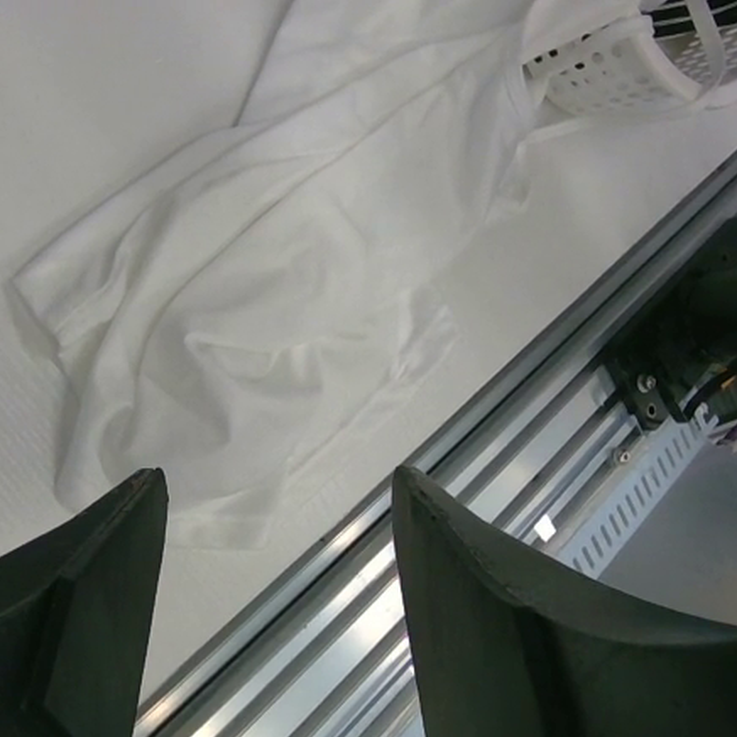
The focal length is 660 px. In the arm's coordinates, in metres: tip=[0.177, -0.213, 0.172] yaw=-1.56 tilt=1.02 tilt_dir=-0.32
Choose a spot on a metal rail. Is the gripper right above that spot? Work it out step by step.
Metal rail: pixel (482, 450)
Going straight down, the gripper lands at: (114, 465)
Gap right in the image ~ 0.218 m
Gap up in the image ~ 0.005 m
Image right, in the arm's axes = (cos(yaw), sin(yaw)) = (cos(-1.56), sin(-1.56)) = (0.011, -1.000)
Image up, in the arm's axes = (-sin(yaw), cos(yaw)) = (1.000, 0.011)
Move = gap right * image right + gap up * image up = 0.218 * (0.011, -1.000) + 0.005 * (1.000, 0.011) = (0.007, -0.218) m
Goal = tip + move = (0.177, -0.213) + (0.007, -0.218) = (0.184, -0.431) m
Distance to move = sqrt(0.007**2 + (-0.218)**2) = 0.218 m
Lined up (within 0.02 m)? 0.218 >= 0.02, so no
